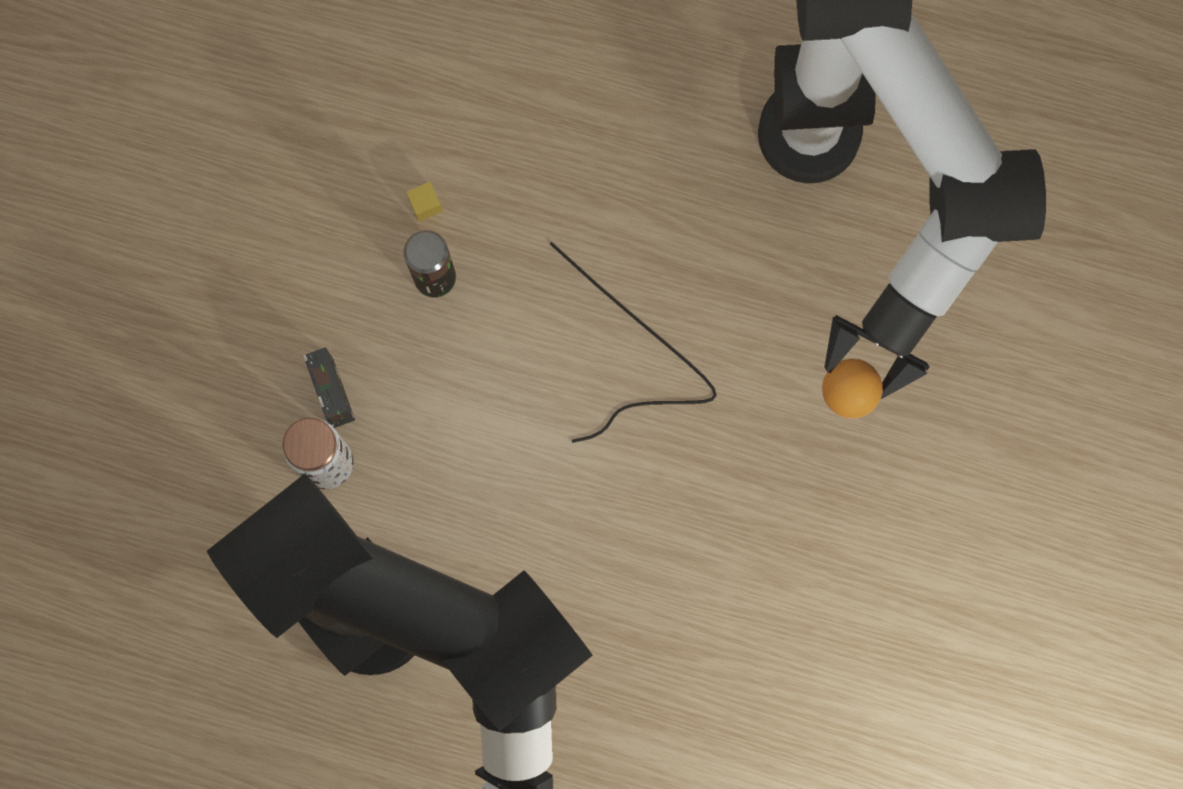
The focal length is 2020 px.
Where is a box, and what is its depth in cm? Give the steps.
Pixel: (329, 387)
Edges: (316, 351), (342, 424)
Size in pixels = sqrt((342 - 316)^2 + (424 - 351)^2) = 77 px
Actual size ≈ 9.4 cm
Depth = focal length * actual size / size in pixels = 2020 * 9.4 / 77 = 246.6 cm
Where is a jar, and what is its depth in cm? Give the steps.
Pixel: (318, 453)
Edges: (298, 473), (337, 433)
Size in pixels = sqrt((337 - 298)^2 + (473 - 433)^2) = 56 px
Actual size ≈ 6.5 cm
Depth = focal length * actual size / size in pixels = 2020 * 6.5 / 56 = 234.5 cm
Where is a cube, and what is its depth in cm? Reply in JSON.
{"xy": [424, 201], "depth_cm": 252.0}
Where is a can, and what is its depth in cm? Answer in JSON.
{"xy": [430, 263], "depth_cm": 240.1}
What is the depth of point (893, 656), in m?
2.44
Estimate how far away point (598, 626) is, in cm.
245.4
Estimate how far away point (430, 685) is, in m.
2.44
